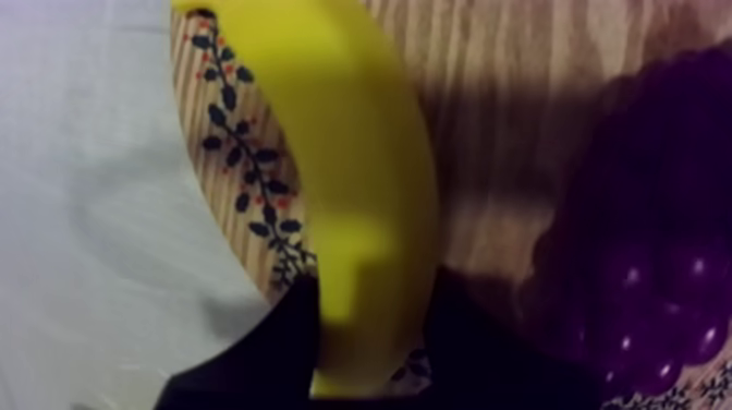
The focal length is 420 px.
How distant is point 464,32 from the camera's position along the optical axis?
0.127 meters

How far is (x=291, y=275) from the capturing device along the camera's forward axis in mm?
152

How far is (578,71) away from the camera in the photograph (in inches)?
4.69

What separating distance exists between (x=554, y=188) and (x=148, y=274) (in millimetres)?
188

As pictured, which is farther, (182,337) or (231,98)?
(182,337)

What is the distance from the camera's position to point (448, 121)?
0.135 meters

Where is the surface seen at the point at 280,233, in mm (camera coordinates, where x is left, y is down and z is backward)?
(30, 9, -149)

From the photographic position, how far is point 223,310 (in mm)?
183

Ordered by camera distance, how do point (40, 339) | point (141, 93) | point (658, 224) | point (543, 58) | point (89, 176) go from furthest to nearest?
1. point (40, 339)
2. point (89, 176)
3. point (141, 93)
4. point (543, 58)
5. point (658, 224)

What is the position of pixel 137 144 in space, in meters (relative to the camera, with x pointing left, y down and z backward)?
(0.105, -0.029, -0.173)

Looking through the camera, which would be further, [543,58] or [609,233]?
[543,58]

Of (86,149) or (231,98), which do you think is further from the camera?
(86,149)

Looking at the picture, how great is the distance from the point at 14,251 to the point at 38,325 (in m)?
0.064

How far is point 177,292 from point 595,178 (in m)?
0.184

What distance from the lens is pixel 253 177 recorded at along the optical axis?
0.145 metres

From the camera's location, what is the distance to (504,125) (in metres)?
0.131

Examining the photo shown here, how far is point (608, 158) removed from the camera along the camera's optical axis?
0.097m

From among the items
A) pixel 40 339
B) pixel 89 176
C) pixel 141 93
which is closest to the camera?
pixel 141 93

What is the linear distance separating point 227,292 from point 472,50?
14.2cm

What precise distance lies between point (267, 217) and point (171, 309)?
0.301 ft

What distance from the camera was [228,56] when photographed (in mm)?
135

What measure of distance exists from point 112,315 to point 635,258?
0.254 m

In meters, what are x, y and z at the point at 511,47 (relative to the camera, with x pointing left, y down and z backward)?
(-0.047, -0.052, -0.124)
